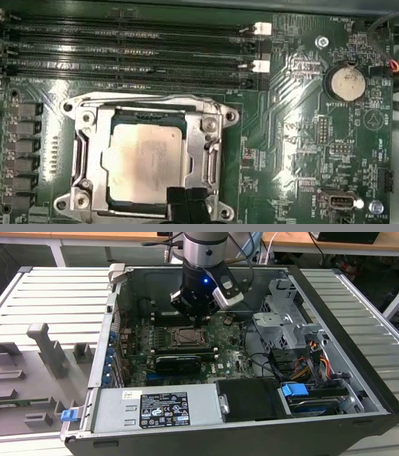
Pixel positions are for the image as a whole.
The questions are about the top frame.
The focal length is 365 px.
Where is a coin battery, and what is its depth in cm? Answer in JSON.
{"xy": [347, 82], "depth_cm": 20.7}
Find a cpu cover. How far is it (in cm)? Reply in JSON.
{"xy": [86, 156], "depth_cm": 20.3}
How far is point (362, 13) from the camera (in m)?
0.209
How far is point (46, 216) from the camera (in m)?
0.206
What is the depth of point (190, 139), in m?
0.202
